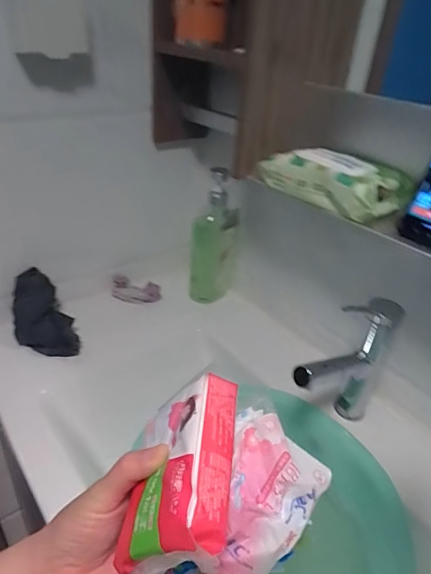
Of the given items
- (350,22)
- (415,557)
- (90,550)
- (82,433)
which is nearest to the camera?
(90,550)

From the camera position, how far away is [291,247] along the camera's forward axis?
0.796 m

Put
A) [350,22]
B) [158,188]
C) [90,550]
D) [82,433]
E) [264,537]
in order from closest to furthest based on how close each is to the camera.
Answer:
[264,537]
[90,550]
[350,22]
[82,433]
[158,188]

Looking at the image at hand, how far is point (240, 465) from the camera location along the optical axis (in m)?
0.260

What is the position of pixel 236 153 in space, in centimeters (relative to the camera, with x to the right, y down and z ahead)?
(3.2, -20.1, 64.3)

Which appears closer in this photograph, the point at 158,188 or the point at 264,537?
the point at 264,537

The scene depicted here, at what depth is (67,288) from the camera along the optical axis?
0.861 metres

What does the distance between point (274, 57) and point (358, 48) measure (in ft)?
2.032

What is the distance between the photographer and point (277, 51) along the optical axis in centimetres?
58.5

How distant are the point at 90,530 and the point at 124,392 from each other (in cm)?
46.8

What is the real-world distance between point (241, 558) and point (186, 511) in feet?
0.193

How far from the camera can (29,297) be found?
759 mm

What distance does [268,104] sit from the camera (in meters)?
0.624

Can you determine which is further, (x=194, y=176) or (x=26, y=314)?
(x=194, y=176)

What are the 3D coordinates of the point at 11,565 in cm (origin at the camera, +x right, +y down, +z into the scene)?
(-12.9, 17.6, 27.0)

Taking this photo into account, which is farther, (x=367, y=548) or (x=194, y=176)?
(x=194, y=176)

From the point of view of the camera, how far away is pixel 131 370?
732mm

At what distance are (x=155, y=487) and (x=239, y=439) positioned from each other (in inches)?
2.31

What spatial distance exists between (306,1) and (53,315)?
0.624 meters

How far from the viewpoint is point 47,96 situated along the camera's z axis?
0.641 metres

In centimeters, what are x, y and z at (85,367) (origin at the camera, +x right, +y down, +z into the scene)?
(-22.0, 13.7, 72.3)

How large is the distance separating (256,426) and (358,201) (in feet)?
1.068

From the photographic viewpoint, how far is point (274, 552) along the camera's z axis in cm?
24.3
